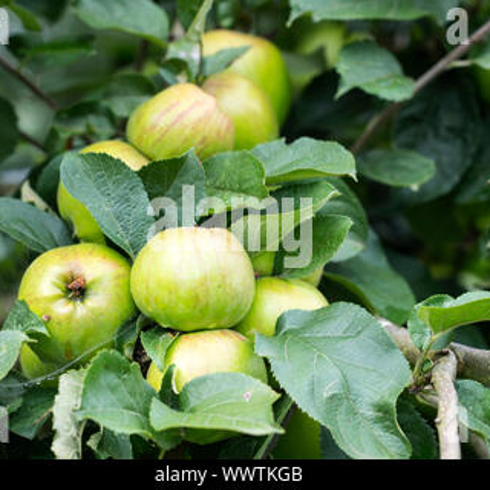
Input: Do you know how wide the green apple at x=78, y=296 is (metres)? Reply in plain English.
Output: Looks like 0.067 metres.
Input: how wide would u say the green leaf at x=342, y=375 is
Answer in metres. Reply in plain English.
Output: Something like 0.064 metres.
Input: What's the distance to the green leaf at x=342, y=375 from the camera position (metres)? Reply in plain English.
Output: Close to 0.692 metres.
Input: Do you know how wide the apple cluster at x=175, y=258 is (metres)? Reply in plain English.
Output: Roughly 0.173 metres.
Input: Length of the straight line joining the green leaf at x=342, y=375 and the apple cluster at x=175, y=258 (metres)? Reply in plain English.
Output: It comes to 0.117 metres.
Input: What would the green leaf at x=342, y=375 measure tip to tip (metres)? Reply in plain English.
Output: I'd put the green leaf at x=342, y=375 at 0.106 metres.
